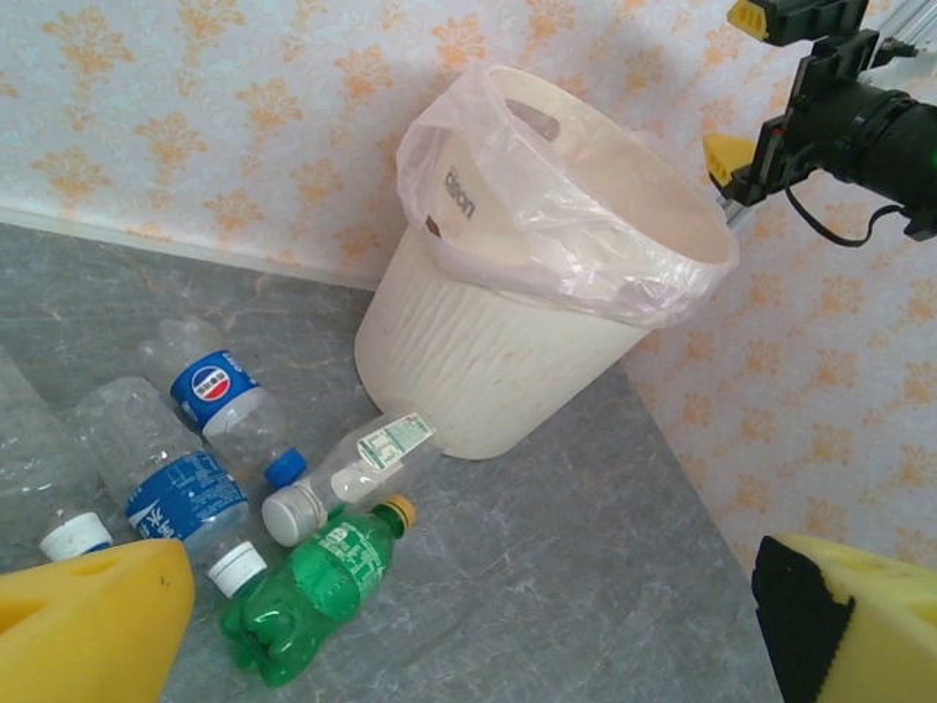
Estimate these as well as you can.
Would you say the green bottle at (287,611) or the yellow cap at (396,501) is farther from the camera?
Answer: the yellow cap
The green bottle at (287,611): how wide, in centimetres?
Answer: 5.9 centimetres
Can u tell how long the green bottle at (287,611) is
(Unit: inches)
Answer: 6.3 inches
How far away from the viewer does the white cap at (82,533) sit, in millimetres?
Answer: 330 millimetres
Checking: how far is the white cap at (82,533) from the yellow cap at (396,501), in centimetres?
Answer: 21.4 centimetres
